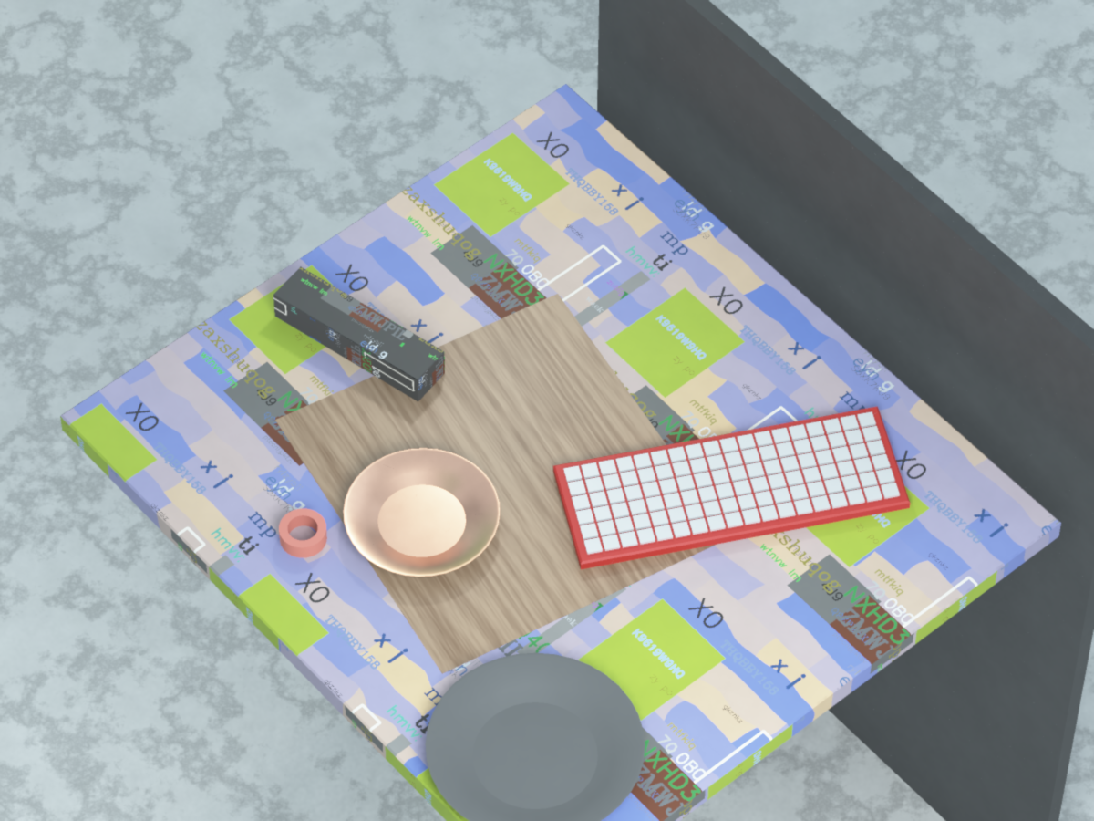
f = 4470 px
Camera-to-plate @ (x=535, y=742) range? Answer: 4.56 m
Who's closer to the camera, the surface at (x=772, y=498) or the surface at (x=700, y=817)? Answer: the surface at (x=772, y=498)
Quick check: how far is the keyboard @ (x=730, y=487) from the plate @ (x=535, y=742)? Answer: 0.37 m
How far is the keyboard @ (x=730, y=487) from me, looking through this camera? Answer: 4.73 m
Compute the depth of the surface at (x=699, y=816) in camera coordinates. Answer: 5.51 m
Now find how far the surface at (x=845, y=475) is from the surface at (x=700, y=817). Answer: 0.88 m
